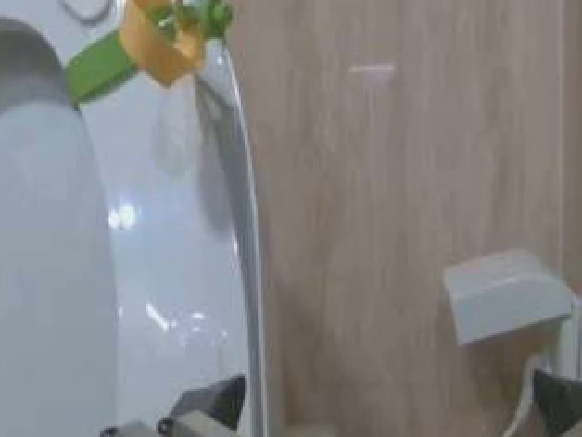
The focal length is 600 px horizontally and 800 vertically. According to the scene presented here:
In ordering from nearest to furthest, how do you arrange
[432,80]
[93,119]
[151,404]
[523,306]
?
[151,404] → [93,119] → [523,306] → [432,80]

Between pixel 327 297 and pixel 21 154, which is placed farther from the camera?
pixel 327 297

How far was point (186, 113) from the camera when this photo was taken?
408 millimetres

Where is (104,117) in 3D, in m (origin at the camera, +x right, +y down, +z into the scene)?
(-0.126, -0.052, 0.429)

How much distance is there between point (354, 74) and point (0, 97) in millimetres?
437

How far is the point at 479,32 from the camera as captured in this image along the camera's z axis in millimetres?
749

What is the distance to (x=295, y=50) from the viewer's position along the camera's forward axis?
31.16 inches

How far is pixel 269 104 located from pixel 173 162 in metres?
0.411

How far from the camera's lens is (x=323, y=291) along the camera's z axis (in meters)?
0.817

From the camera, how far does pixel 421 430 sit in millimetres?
808

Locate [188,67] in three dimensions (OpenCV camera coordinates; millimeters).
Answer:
(-60, -68, 368)

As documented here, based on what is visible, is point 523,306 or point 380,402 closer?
point 523,306

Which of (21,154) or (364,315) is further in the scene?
(364,315)

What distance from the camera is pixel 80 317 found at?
17.73 inches

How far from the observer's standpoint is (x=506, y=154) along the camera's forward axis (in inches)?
29.97

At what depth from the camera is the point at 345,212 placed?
805 millimetres

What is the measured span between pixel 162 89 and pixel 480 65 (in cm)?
48.2

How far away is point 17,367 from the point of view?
459 mm

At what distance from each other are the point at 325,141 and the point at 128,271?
0.440m

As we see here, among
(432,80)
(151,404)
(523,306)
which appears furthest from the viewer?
(432,80)

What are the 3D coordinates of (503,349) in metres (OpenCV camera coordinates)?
(0.293, 0.135, 0.789)

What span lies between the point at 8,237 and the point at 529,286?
1.571ft

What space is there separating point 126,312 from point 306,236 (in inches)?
17.23
